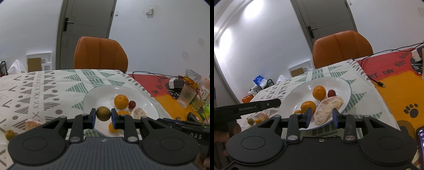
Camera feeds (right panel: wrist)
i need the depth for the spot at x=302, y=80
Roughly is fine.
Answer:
About 46cm.
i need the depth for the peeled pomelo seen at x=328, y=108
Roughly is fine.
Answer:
About 23cm.
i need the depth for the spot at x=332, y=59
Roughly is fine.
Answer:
About 73cm.
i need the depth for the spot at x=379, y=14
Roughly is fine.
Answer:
About 71cm.
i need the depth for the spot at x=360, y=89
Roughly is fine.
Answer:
About 27cm.
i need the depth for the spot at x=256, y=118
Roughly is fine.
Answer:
About 32cm.
